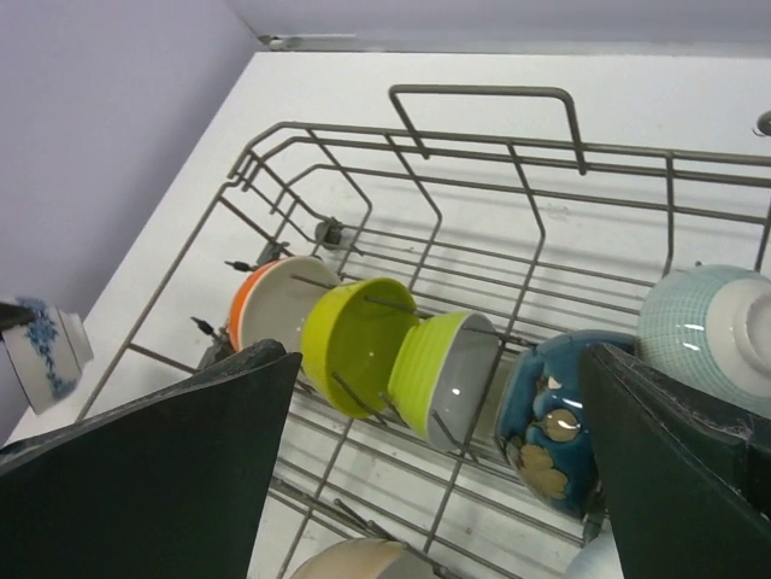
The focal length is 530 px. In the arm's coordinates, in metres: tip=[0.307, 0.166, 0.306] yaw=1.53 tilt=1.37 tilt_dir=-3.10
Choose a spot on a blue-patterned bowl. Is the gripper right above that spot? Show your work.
Blue-patterned bowl: pixel (542, 433)
Spot straight below the gripper: (552, 456)
Offset right in the picture ≈ -0.004 m
Offset up in the picture ≈ 0.012 m
Picture right, in the arm's axes = (cos(yaw), sin(yaw)) = (cos(1.53), sin(1.53)) = (0.041, 0.999)
Picture up, in the arm's axes = (-sin(yaw), cos(yaw)) = (-0.999, 0.041)
Move = offset right · picture right + offset up · picture up = -0.004 · (0.041, 0.999) + 0.012 · (-0.999, 0.041) = (-0.012, -0.004) m
Target = tip + move = (0.307, 0.166) + (-0.012, -0.004) = (0.295, 0.162) m
Length of the move = √((-0.012)² + (-0.004)²) = 0.013 m
Lined up (within 0.02 m)? 0.013 < 0.02, so yes
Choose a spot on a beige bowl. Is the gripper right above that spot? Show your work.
Beige bowl: pixel (382, 554)
Spot straight below the gripper: (552, 456)
Offset right in the picture ≈ -0.109 m
Offset up in the picture ≈ -0.048 m
Picture right, in the arm's axes = (cos(yaw), sin(yaw)) = (cos(1.53), sin(1.53)) = (0.041, 0.999)
Picture up, in the arm's axes = (-sin(yaw), cos(yaw)) = (-0.999, 0.041)
Move = offset right · picture right + offset up · picture up = -0.109 · (0.041, 0.999) + (-0.048) · (-0.999, 0.041) = (0.043, -0.111) m
Target = tip + move = (0.307, 0.166) + (0.043, -0.111) = (0.350, 0.055) m
Length of the move = √(0.043² + (-0.111)²) = 0.119 m
Lined up (within 0.02 m)? 0.119 ≥ 0.02, so no
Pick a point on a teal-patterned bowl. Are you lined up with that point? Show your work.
Teal-patterned bowl: pixel (727, 332)
Spot straight below the gripper: (552, 456)
Offset right in the picture ≈ 0.105 m
Offset up in the picture ≈ 0.064 m
Picture right, in the arm's axes = (cos(yaw), sin(yaw)) = (cos(1.53), sin(1.53)) = (0.041, 0.999)
Picture up, in the arm's axes = (-sin(yaw), cos(yaw)) = (-0.999, 0.041)
Move = offset right · picture right + offset up · picture up = 0.105 · (0.041, 0.999) + 0.064 · (-0.999, 0.041) = (-0.060, 0.108) m
Target = tip + move = (0.307, 0.166) + (-0.060, 0.108) = (0.247, 0.274) m
Length of the move = √((-0.060)² + 0.108²) = 0.124 m
Lined up (within 0.02 m)? 0.124 ≥ 0.02, so no
